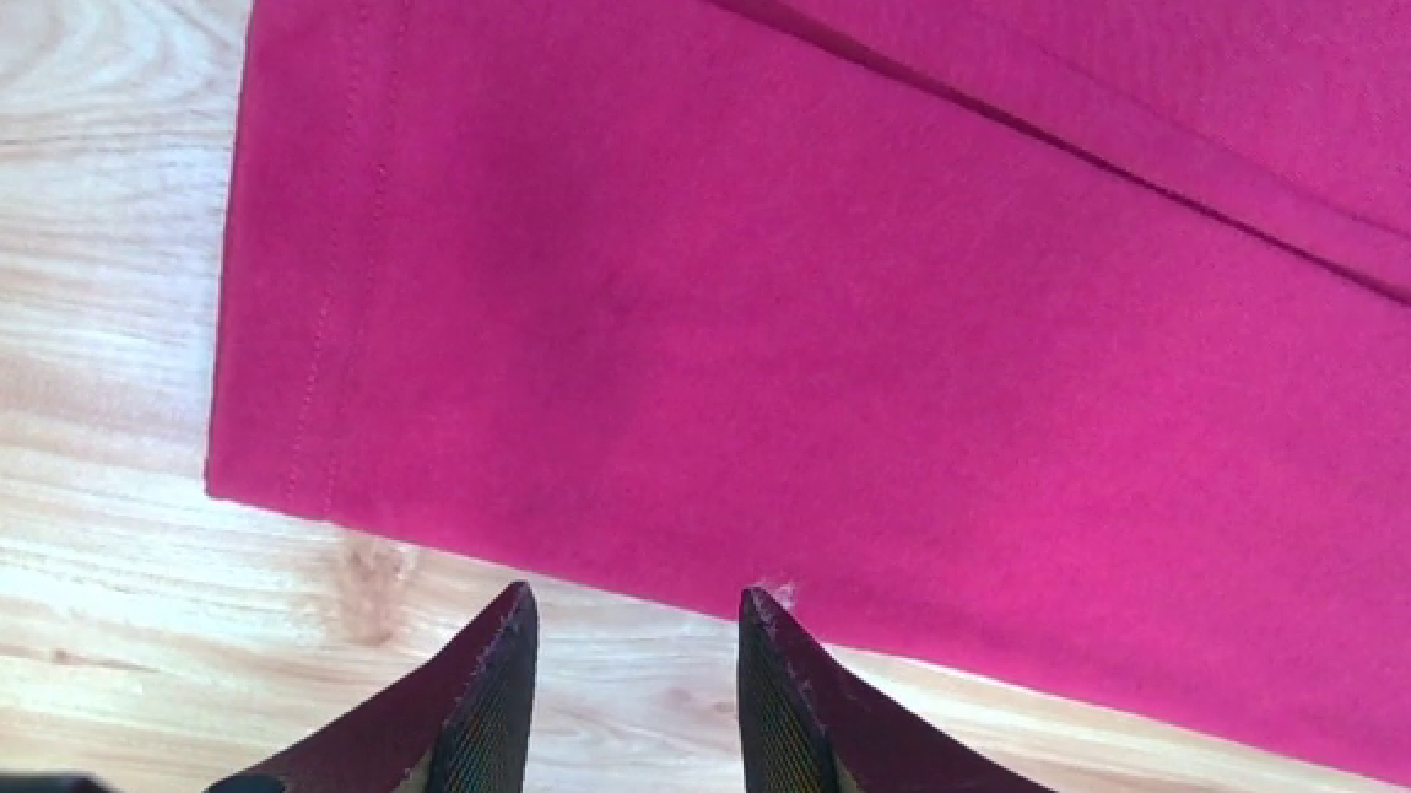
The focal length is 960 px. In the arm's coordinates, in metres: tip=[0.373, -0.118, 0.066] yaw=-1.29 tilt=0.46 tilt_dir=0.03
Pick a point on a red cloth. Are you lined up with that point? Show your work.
Red cloth: pixel (916, 256)
Spot straight below the gripper: (605, 476)
Offset right in the image: about 0.060 m
Offset up in the image: about 0.045 m
Image right, in the arm's axes = (cos(yaw), sin(yaw)) = (cos(-1.29), sin(-1.29)) = (0.277, -0.961)
Image up, in the arm's axes = (-sin(yaw), cos(yaw)) = (0.961, 0.277)
Move = offset right * image right + offset up * image up = 0.060 * (0.277, -0.961) + 0.045 * (0.961, 0.277) = (0.060, -0.045) m
Target = tip + move = (0.373, -0.118) + (0.060, -0.045) = (0.433, -0.163) m
Length of the move = sqrt(0.060^2 + (-0.045)^2) = 0.075 m
Lined up (within 0.02 m)? 0.075 >= 0.02, so no
